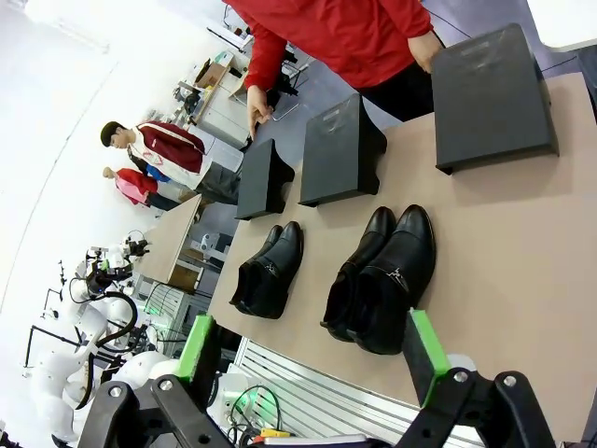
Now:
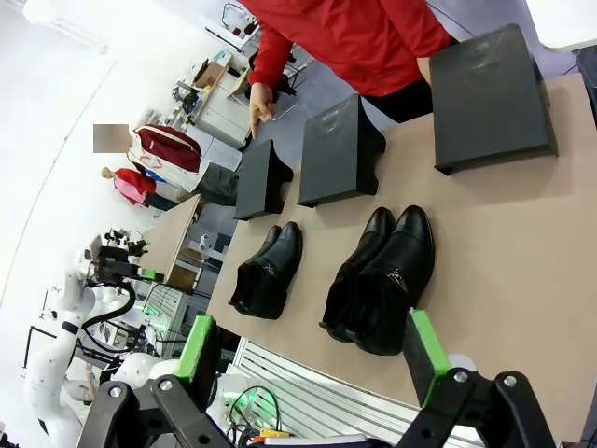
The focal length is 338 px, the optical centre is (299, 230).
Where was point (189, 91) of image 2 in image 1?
[191, 91]
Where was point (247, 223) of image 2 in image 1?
[248, 223]
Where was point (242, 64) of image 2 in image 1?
[244, 65]
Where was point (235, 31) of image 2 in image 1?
[237, 31]
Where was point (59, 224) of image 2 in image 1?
[60, 224]
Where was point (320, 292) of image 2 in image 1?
[321, 292]
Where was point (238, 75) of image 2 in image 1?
[239, 75]
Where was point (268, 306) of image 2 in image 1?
[269, 306]
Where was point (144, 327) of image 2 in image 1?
[145, 326]
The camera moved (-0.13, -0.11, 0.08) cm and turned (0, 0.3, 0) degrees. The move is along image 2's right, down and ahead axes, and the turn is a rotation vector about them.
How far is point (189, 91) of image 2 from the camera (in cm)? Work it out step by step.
Match in image 1: (191, 91)
Lens distortion: too large to triangulate
Depth ~ 462.5 cm
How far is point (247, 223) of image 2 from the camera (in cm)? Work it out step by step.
Match in image 1: (248, 223)
Lens distortion: small
With the camera's turn undone = (248, 223) rotated by (0, -0.3, 0) degrees = (246, 223)
Shift in x = 246 - 247 = -1 px, too small to triangulate
Depth ~ 123.1 cm
